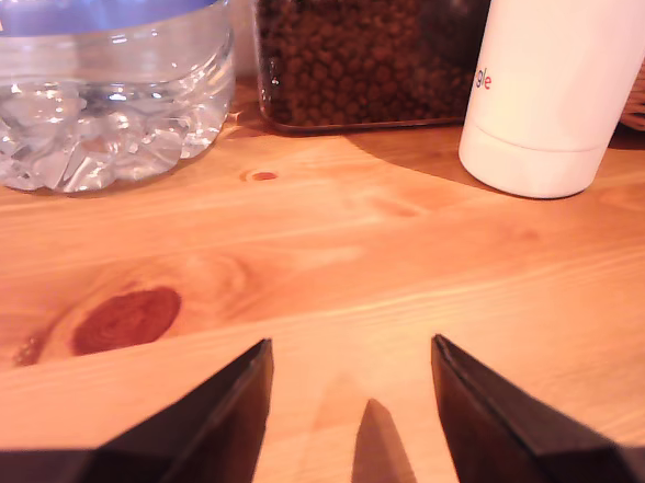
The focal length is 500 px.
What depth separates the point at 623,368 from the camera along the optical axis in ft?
0.539

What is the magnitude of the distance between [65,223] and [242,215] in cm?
7.6

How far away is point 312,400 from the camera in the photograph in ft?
0.501

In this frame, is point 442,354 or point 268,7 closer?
point 442,354

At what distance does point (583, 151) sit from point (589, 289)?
0.226ft

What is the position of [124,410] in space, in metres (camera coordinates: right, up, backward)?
(-0.059, -0.050, -0.149)

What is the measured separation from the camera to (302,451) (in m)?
0.140

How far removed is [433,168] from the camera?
10.32 inches

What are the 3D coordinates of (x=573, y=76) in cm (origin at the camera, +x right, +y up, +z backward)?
(10.2, 6.8, -20.3)

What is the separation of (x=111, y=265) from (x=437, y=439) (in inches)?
5.39

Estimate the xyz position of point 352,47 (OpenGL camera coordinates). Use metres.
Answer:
(0.016, 0.101, -0.260)

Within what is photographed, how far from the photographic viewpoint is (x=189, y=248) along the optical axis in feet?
0.681

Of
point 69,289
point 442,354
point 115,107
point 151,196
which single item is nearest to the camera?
point 442,354

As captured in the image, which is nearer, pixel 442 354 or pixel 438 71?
pixel 442 354

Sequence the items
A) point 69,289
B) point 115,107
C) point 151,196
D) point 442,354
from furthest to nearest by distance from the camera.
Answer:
point 151,196, point 115,107, point 69,289, point 442,354

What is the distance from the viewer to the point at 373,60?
26.5cm

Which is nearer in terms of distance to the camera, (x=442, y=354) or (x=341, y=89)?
(x=442, y=354)

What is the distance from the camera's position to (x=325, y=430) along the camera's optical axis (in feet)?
0.476

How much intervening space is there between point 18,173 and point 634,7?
26.1cm

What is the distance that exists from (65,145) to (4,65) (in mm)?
38

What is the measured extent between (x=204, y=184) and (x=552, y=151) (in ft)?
0.534

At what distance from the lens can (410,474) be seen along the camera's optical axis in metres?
0.136

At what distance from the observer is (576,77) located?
0.665 feet
